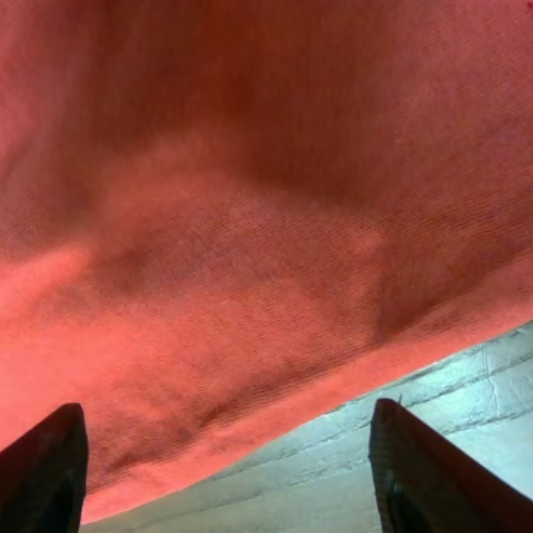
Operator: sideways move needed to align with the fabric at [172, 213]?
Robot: left 1.3 centimetres
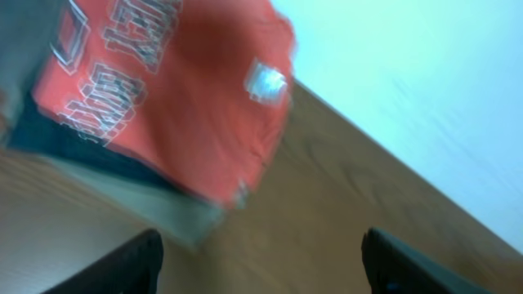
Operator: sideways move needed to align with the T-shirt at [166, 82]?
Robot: left 9.7 centimetres
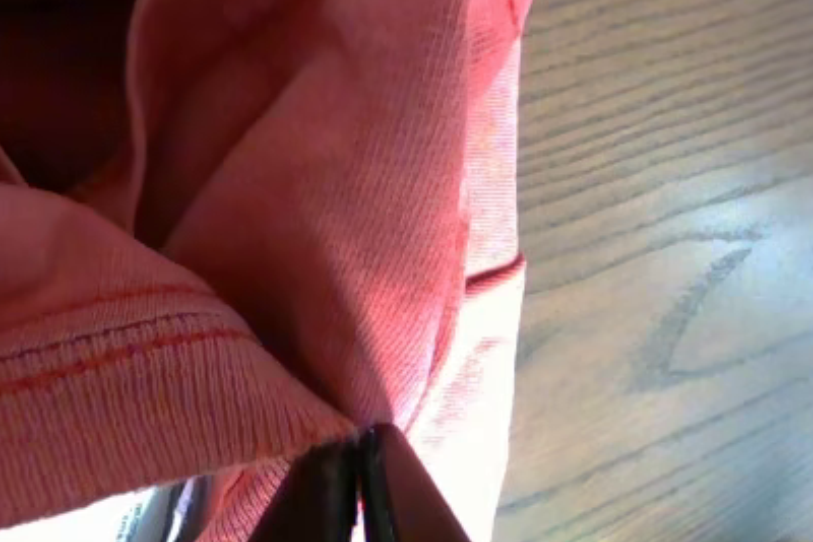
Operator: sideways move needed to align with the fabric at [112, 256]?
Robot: left 3.4 centimetres
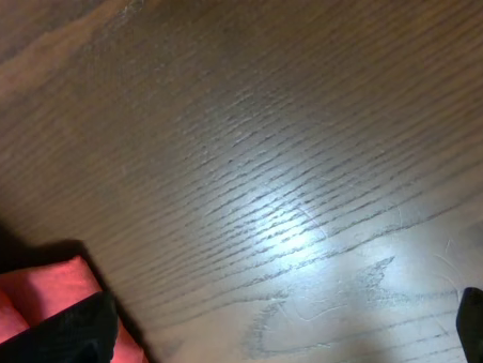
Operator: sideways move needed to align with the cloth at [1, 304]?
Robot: left 16.6 centimetres
